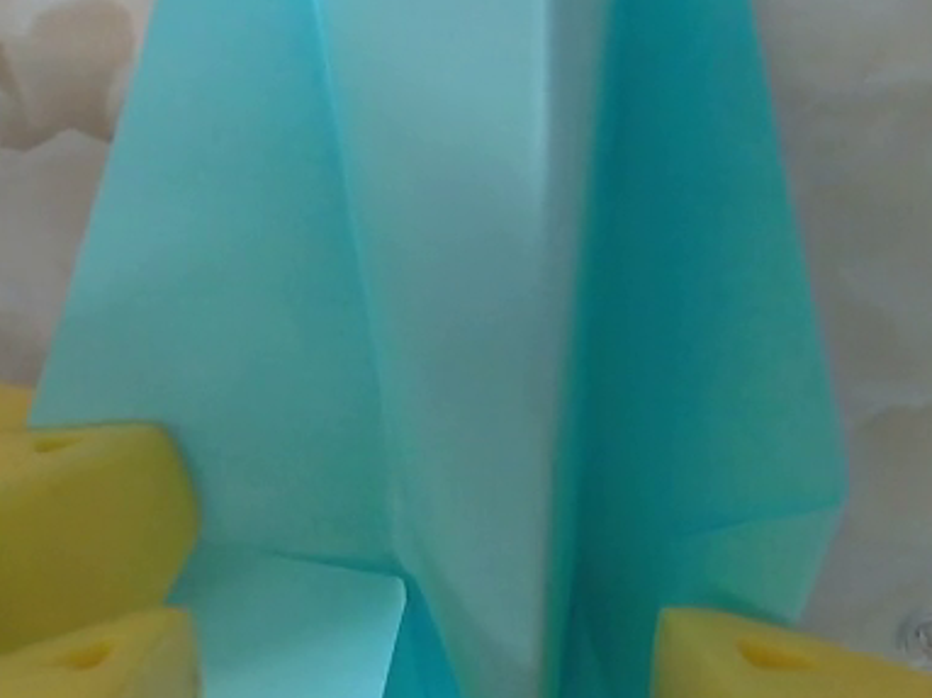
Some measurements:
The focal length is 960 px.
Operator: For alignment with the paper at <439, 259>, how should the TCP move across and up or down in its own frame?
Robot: right 1 mm; up 31 mm
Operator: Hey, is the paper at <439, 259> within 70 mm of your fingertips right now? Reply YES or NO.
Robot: YES
